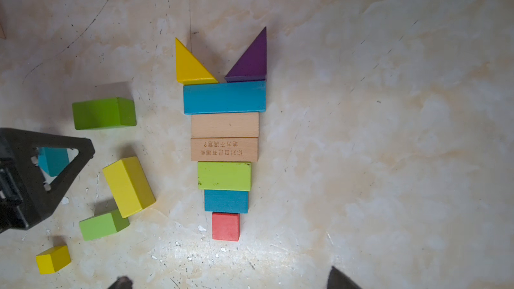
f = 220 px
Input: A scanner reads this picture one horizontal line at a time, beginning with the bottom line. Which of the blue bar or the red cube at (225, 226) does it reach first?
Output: The red cube
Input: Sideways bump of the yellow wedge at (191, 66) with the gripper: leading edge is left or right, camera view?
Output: Left
